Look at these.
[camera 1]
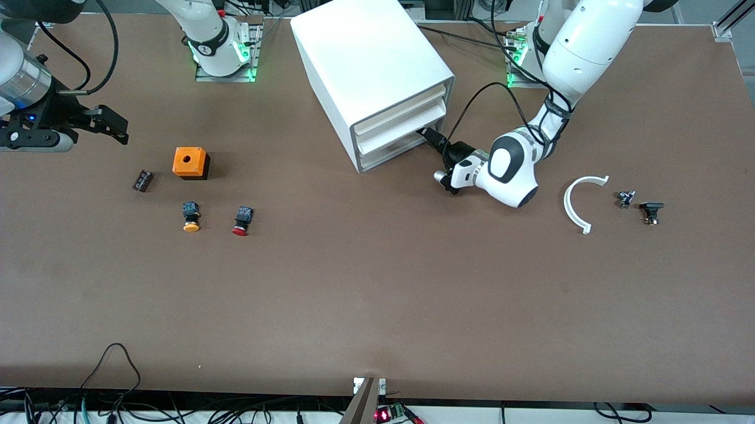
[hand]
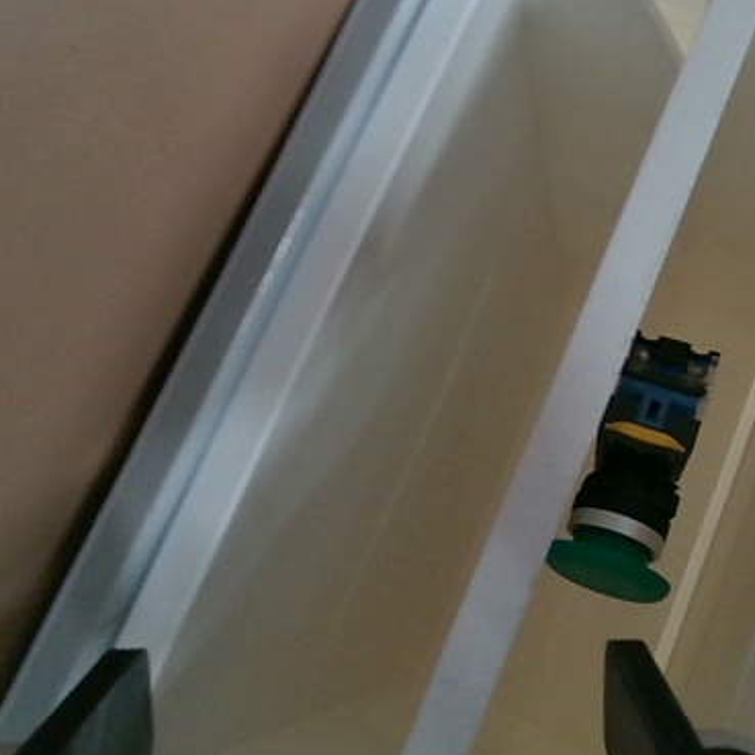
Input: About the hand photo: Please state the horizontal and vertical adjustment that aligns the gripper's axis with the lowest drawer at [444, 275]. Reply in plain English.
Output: Correction is 1.4 cm to the right and 8.3 cm up.
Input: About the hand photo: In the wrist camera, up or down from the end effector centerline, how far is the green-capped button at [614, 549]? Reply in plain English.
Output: Estimate: 0.2 cm up.
